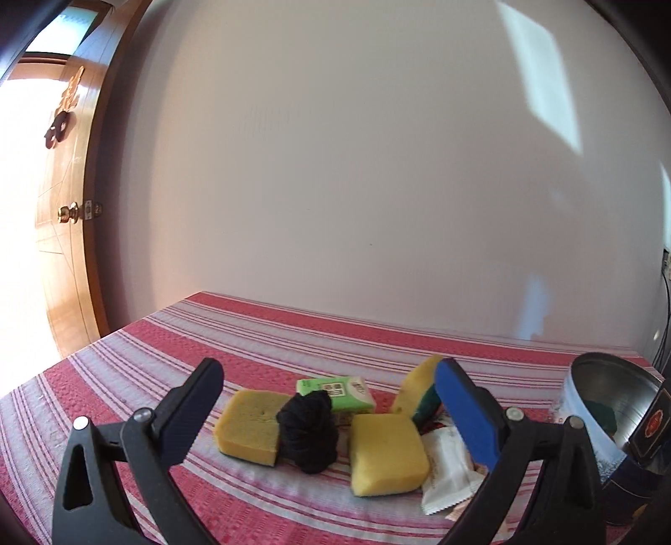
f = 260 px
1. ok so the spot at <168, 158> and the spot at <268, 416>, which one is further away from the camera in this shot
spot at <168, 158>
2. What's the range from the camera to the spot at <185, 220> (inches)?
19
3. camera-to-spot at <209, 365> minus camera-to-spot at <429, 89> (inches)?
-8
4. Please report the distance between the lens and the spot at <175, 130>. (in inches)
17
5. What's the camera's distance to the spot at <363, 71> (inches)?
13
